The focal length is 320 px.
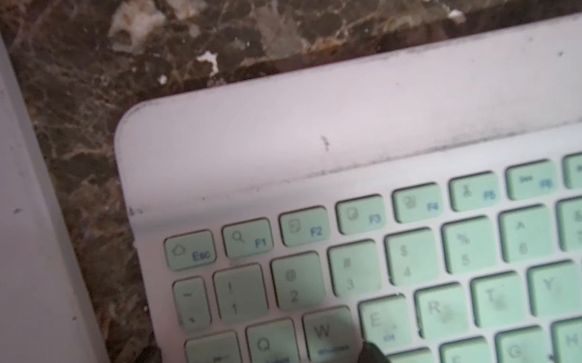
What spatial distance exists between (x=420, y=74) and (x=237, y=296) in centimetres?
7.6

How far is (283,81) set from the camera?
0.088 metres

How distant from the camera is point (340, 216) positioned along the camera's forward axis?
0.090 m

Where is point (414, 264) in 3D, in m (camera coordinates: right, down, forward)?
(0.033, 0.021, 0.092)

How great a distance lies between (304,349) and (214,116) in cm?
6.5

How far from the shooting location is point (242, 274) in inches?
3.41

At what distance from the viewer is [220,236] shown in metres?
0.086

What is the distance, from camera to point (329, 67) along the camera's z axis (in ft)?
0.293

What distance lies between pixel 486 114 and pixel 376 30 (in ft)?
0.126

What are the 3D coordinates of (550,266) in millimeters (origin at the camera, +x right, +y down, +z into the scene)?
(71, 22, 97)

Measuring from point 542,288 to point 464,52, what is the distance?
0.065m

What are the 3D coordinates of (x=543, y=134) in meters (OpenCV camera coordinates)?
(0.068, -0.012, 0.095)

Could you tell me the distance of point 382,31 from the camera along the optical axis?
0.333 ft

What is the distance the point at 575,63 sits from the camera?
0.096 metres

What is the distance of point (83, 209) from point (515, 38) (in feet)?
0.421

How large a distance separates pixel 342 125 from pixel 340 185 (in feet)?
0.050

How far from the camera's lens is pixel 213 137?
0.280ft

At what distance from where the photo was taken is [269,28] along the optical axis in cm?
9.4
